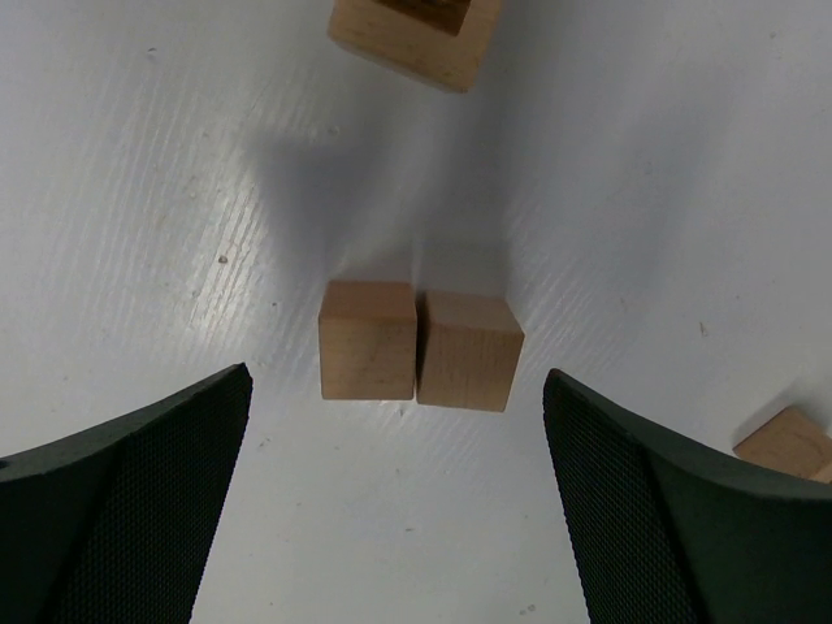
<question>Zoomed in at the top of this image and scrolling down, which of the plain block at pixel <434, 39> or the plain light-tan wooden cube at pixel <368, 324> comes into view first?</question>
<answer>the plain block</answer>
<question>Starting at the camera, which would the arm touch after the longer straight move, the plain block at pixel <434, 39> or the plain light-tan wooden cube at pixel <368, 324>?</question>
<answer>the plain light-tan wooden cube</answer>
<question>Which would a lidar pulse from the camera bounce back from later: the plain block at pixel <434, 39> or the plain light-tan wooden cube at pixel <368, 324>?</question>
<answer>the plain light-tan wooden cube</answer>
